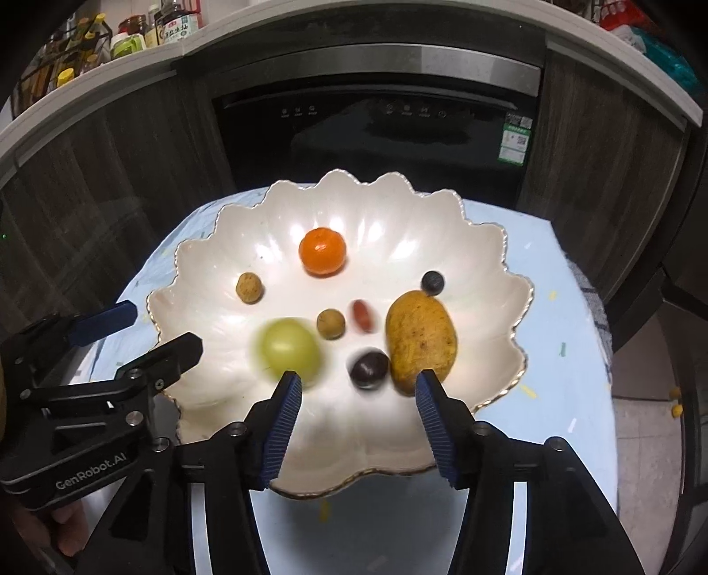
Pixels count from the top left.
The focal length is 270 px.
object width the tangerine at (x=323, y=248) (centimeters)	4.3
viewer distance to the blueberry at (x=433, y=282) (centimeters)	22.6
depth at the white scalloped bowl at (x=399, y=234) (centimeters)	26.0
